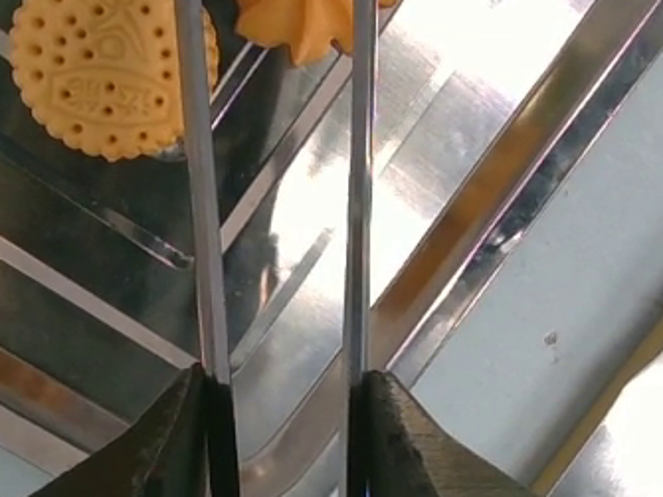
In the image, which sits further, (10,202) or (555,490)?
(555,490)

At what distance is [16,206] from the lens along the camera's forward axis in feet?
0.646

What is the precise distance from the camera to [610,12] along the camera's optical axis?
0.214 m

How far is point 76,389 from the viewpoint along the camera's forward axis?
0.682 feet

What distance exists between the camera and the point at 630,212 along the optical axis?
230 millimetres

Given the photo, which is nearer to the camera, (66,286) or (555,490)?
(66,286)

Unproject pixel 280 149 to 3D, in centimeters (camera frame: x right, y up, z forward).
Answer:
(-1.4, 2.6, 20.7)

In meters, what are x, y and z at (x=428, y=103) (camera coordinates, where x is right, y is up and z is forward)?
(0.026, 0.039, 0.212)

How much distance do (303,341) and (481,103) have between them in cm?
8.2

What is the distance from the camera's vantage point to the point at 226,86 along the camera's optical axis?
0.201m

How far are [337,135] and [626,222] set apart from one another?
0.295 feet

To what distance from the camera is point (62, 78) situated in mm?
183

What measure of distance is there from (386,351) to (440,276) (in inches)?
1.02

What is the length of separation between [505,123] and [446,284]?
0.047 meters

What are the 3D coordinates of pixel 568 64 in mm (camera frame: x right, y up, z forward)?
(64, 49, 215)

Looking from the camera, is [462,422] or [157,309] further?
[462,422]

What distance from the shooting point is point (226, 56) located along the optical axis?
0.200 meters

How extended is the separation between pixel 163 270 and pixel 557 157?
0.111 m

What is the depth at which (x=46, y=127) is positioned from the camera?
0.638 feet

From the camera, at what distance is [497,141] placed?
21.7 centimetres

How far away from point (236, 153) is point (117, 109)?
0.033m
